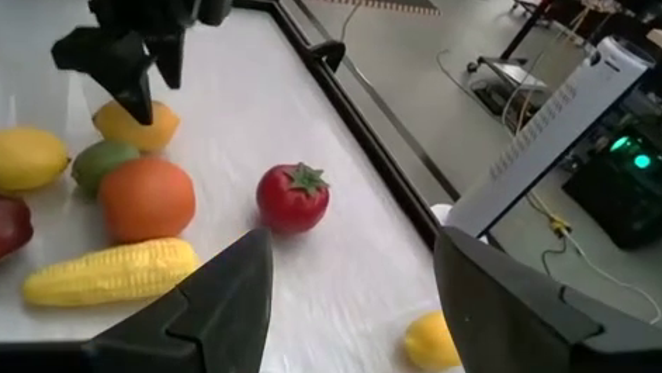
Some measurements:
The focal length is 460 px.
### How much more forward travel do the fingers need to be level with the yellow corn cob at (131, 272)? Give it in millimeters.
The along-axis distance from the fingertips to the yellow corn cob at (131, 272) works out to 186 millimeters.

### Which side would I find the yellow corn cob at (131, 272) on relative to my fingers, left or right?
Relative to my fingers, the yellow corn cob at (131, 272) is on my left.

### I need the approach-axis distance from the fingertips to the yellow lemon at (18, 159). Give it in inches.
Along where the gripper points, the separation between its tips and the yellow lemon at (18, 159) is 9.4 inches.

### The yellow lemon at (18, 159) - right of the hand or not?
No

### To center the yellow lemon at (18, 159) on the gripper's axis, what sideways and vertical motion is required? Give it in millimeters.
Aligning the claw with the yellow lemon at (18, 159) in the tool frame takes 240 millimeters left and 61 millimeters down.

